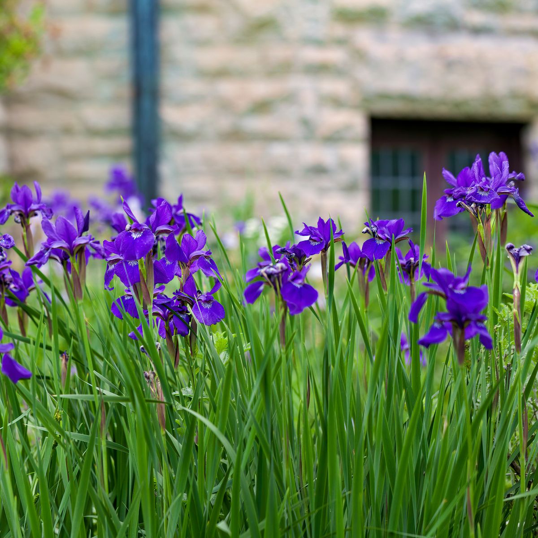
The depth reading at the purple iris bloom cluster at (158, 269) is one hundred three centimetres.
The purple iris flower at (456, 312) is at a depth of ninety-four centimetres.
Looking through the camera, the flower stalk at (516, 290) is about one hundred centimetres away.
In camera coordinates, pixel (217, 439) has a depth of one hundred centimetres.
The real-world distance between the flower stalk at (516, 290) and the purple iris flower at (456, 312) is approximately ten centimetres.
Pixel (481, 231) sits one hundred five centimetres from the camera.
